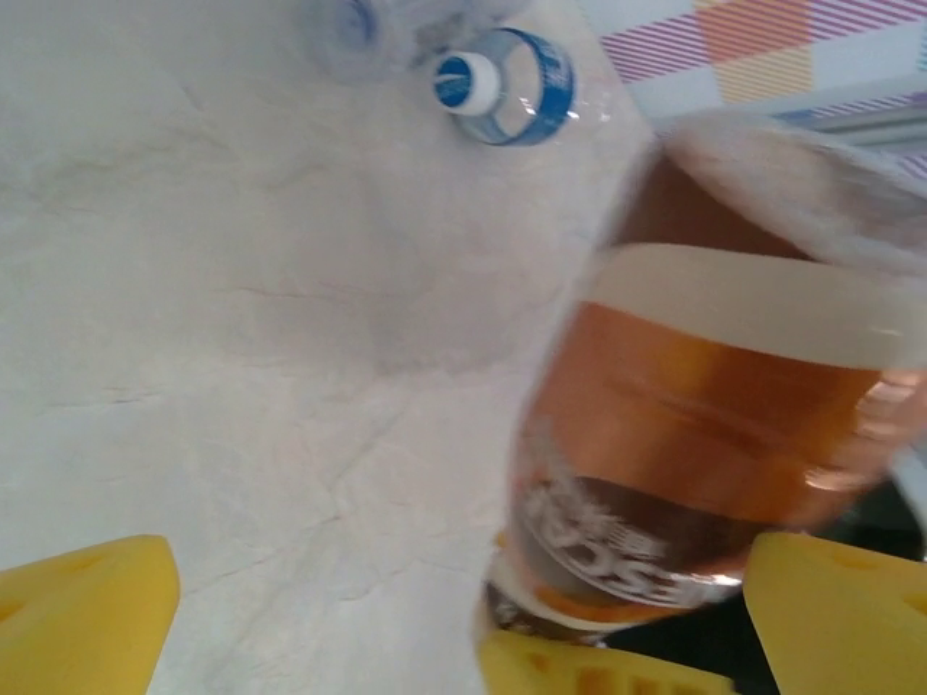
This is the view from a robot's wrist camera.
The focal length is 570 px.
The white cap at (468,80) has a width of 4 cm.
